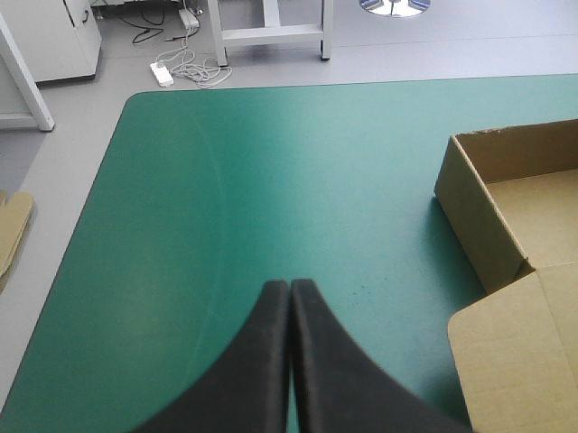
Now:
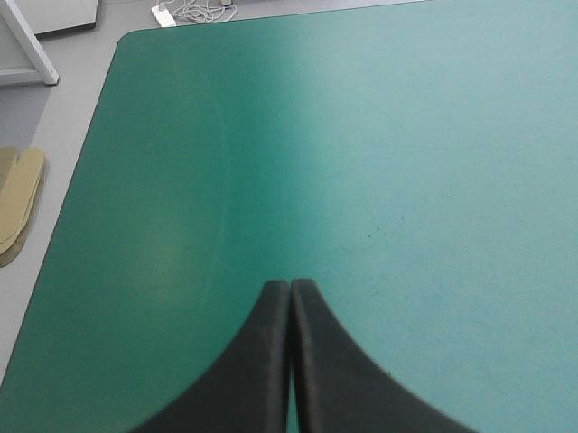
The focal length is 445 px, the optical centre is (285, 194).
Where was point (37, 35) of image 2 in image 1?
[37, 83]
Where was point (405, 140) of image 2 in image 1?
[388, 205]
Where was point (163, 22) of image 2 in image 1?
[161, 78]
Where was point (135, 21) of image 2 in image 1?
[135, 75]
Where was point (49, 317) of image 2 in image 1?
[45, 363]
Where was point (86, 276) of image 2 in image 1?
[83, 323]
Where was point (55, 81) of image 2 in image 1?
[50, 128]
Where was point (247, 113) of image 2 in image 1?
[244, 173]
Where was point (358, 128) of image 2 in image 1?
[345, 192]
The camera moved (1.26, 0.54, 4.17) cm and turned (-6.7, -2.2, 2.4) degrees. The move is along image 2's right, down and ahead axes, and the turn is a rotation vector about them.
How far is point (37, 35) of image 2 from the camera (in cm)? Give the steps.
Same point in image 1: (37, 83)
Lens distortion: small
With the camera's turn undone = (37, 83) rotated by (6.7, 2.2, -2.4) degrees = (45, 39)
Parallax in x = 45 − 37 = 8 px, too small to triangulate
Estimated depth ≈ 209.4 cm
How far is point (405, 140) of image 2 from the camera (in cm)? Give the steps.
Same point in image 1: (388, 205)
Lens distortion: small
With the camera's turn undone = (388, 205) rotated by (6.7, 2.2, -2.4) degrees = (406, 148)
Parallax in y = 148 − 140 = 8 px, too small to triangulate
Estimated depth ≈ 53.9 cm
